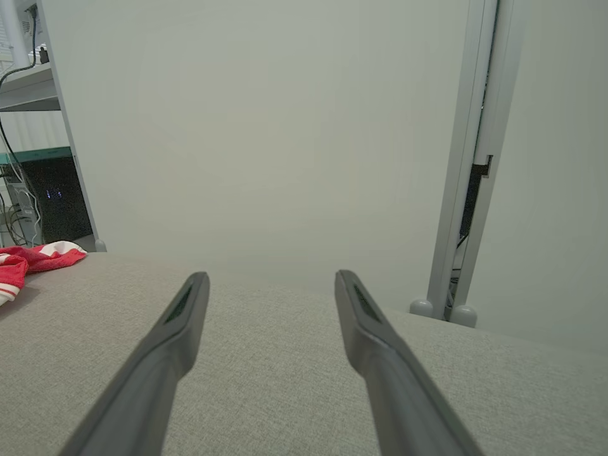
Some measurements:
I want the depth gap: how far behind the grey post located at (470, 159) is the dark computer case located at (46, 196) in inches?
40.3

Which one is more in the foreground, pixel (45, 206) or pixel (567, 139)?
pixel (567, 139)

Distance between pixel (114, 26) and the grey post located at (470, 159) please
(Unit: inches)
30.7

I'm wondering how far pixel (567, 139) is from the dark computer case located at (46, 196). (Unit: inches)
80.9

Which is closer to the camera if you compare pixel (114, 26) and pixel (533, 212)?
pixel (533, 212)

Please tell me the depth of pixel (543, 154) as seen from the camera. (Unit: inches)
18.9

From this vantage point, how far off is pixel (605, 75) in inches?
17.0

